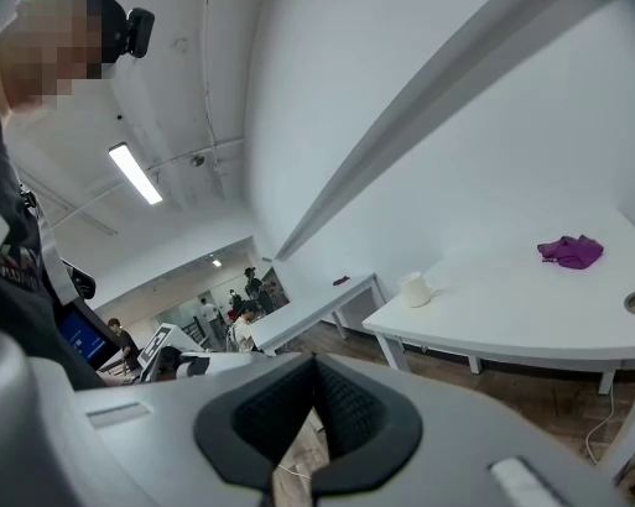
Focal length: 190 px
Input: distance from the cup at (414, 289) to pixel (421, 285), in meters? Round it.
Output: approx 0.03 m
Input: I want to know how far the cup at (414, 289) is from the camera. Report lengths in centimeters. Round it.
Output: About 53 cm from the camera.
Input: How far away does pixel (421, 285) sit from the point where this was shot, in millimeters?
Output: Estimated at 523 mm.
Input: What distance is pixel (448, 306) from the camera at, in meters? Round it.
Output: The depth is 0.43 m.
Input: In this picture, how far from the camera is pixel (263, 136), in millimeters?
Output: Approximately 1802 mm.
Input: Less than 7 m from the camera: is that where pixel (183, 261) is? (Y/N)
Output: Y
